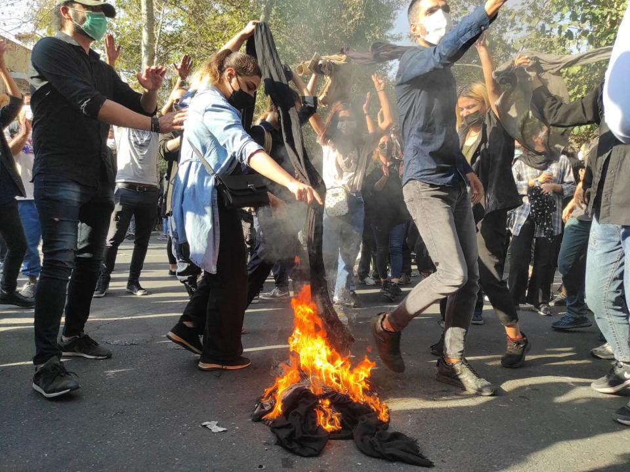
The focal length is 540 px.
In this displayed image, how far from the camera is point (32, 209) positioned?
20.8 feet

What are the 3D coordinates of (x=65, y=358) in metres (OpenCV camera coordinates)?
(-1.73, 0.85, 3.73)

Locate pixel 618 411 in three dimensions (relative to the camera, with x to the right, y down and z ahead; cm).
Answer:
(168, 97, 299)

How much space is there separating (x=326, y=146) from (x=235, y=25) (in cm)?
1415

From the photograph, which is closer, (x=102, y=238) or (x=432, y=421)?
(x=432, y=421)

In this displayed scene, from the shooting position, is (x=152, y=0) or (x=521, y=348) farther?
(x=152, y=0)

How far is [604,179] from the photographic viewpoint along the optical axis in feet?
10.9

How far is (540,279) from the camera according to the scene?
6.18 meters

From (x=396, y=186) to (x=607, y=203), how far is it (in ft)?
14.6

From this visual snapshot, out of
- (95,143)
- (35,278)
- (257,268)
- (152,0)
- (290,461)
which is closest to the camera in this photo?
(290,461)

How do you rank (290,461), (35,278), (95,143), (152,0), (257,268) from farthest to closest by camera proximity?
1. (152,0)
2. (35,278)
3. (257,268)
4. (95,143)
5. (290,461)

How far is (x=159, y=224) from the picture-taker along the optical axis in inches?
803

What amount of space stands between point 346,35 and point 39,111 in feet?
11.7

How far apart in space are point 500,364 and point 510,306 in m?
0.44

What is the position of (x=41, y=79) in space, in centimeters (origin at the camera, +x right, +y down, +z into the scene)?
(-161, -92, 317)

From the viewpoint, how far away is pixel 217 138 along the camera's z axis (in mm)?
3066

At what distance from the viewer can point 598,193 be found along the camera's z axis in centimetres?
338

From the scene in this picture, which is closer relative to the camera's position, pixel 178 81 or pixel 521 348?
pixel 521 348

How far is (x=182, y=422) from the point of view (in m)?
2.74

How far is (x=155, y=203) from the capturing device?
6238 mm

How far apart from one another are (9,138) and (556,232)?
21.2 ft

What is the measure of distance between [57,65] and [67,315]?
1.69 metres

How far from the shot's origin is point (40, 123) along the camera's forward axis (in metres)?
3.23
